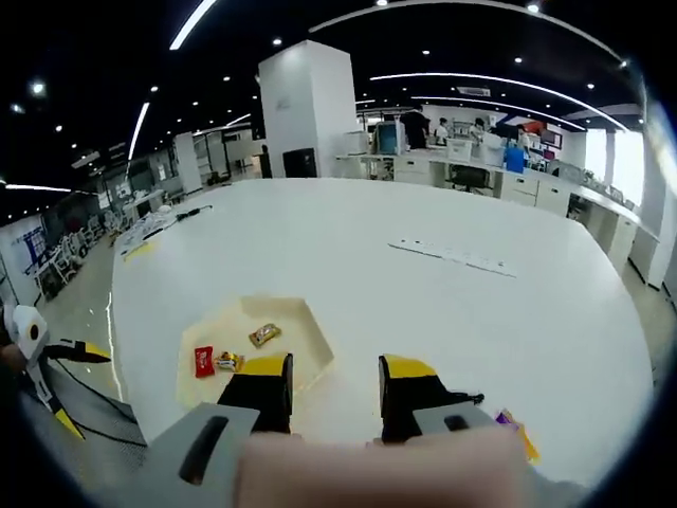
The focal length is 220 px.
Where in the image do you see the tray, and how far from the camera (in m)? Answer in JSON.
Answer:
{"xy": [300, 331], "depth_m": 0.288}

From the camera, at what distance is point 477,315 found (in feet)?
0.909

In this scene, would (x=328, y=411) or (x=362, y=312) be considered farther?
(x=362, y=312)

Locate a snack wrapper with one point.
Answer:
(511,423)

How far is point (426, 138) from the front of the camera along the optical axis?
3.929 m

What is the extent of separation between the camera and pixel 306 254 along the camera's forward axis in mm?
489

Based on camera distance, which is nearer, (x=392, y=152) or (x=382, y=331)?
(x=382, y=331)

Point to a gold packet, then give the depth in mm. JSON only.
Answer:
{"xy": [266, 334], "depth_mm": 281}

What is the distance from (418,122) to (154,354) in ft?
15.875

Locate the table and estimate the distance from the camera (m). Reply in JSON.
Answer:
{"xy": [423, 307], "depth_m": 0.314}

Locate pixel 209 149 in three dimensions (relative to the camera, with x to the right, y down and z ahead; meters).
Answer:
(-4.385, -3.740, 6.246)

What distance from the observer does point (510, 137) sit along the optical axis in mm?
3571

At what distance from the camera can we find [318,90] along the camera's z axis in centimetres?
235.3

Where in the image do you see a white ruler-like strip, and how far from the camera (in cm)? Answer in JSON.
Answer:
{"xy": [453, 256], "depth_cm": 42.0}

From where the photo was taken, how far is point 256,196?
1084mm

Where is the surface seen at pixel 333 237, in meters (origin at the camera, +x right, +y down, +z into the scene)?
(-0.006, -0.048, 0.550)

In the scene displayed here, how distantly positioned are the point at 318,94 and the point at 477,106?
638.2 cm

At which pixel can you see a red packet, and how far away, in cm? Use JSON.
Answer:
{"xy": [203, 361], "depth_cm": 23.2}

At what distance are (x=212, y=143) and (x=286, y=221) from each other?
792.0cm

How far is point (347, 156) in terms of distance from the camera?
2.551m

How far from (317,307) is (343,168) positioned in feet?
10.362

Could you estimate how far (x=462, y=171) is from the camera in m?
2.661

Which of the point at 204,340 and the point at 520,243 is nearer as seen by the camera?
the point at 204,340
